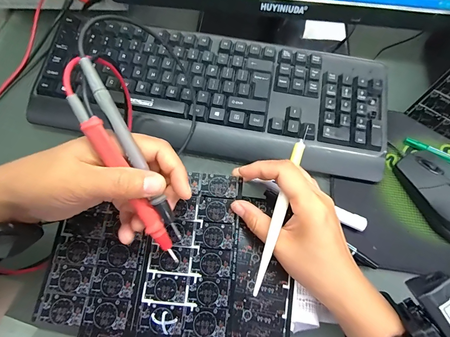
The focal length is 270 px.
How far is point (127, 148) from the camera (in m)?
0.189
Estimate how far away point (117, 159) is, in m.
0.190
